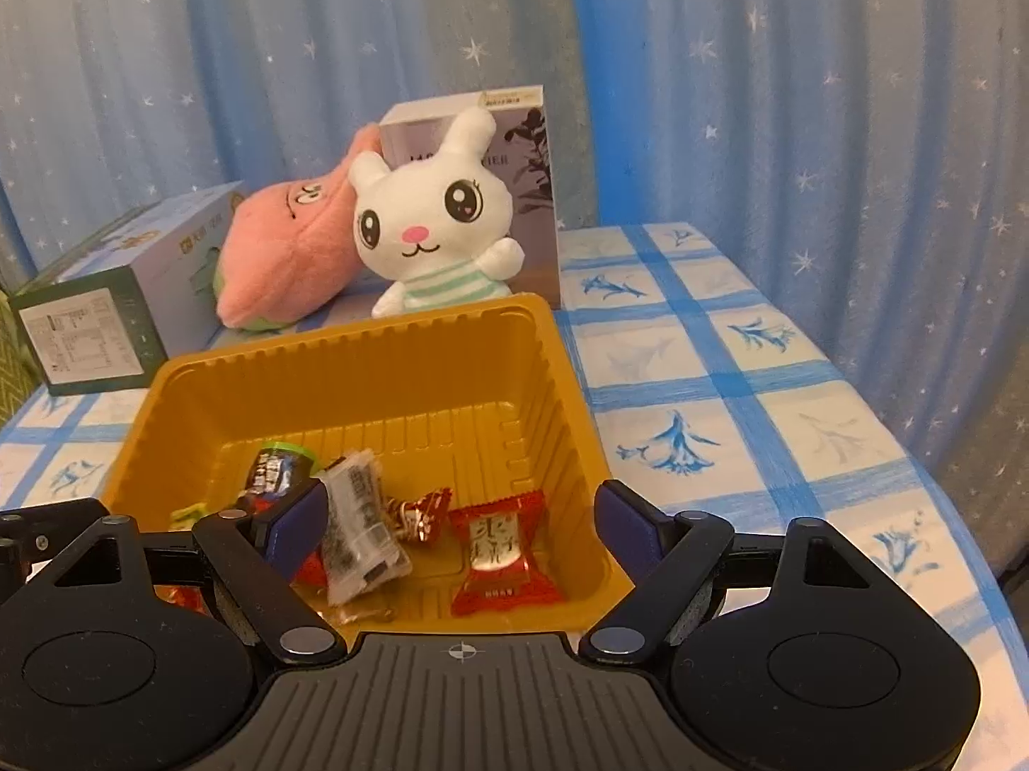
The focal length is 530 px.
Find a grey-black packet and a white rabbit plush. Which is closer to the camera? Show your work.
Grey-black packet: pixel (360, 528), depth ~ 24.6 cm
White rabbit plush: pixel (438, 225), depth ~ 35.1 cm
Comparison: 24.6 < 35.1
Answer: grey-black packet
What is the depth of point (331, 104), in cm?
64.4
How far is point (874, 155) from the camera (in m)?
0.44
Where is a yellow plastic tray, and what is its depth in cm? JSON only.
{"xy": [363, 361], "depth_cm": 33.7}
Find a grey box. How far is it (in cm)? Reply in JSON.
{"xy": [520, 168], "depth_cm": 39.5}
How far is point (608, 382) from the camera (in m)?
0.37
